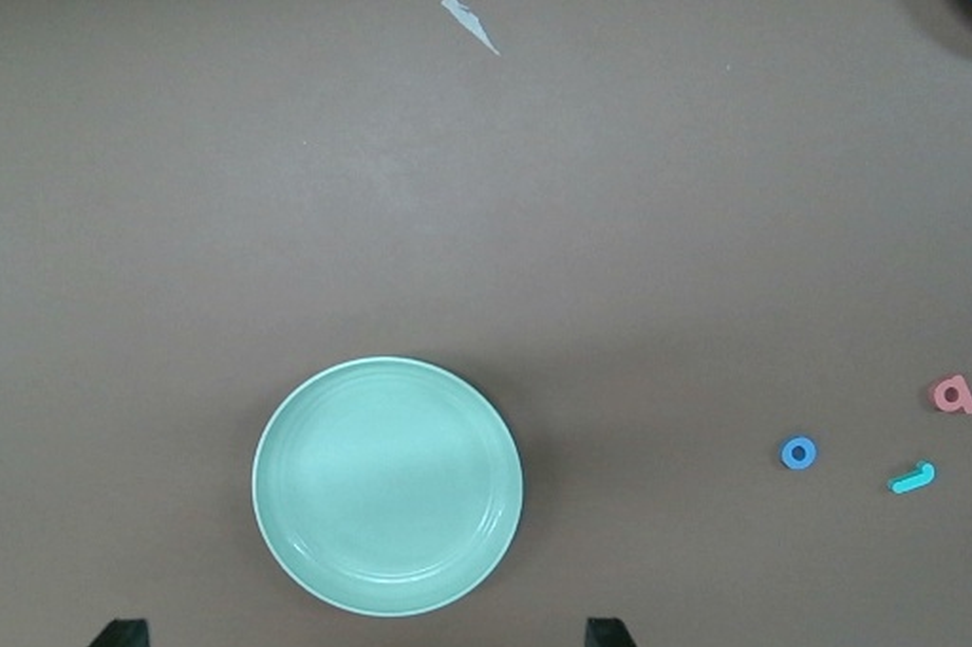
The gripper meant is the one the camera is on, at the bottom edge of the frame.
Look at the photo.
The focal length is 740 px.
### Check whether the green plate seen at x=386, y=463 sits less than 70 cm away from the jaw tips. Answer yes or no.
yes

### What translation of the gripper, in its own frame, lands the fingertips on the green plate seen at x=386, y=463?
left by 1.3 cm / down by 5.2 cm / forward by 38.8 cm

